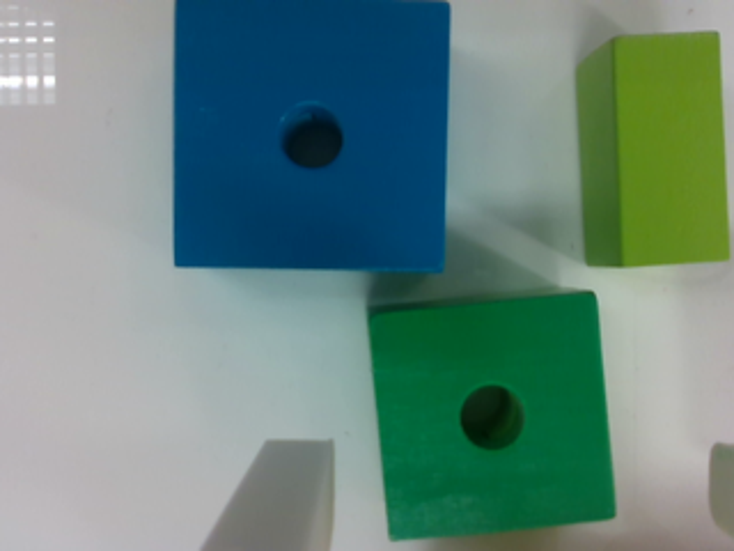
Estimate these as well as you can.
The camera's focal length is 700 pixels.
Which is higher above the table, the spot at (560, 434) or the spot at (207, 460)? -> spot at (560, 434)
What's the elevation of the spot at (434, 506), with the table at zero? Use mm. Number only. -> 28
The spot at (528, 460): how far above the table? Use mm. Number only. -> 28
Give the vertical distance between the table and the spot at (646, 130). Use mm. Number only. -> 28
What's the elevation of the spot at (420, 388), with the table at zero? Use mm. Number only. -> 28
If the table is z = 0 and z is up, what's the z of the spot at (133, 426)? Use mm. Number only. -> 0
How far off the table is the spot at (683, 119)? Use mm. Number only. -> 28
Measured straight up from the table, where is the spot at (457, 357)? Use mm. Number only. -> 29
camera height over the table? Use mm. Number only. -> 211
